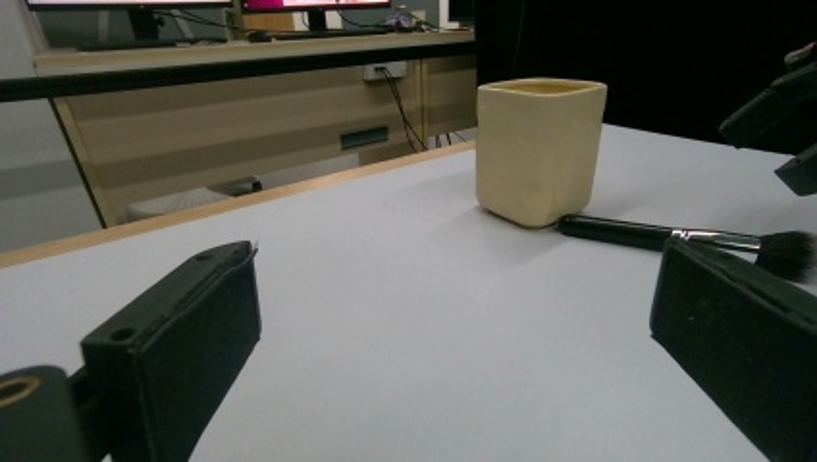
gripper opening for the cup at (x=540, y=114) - 0.096 metres
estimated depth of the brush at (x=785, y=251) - 0.268 metres
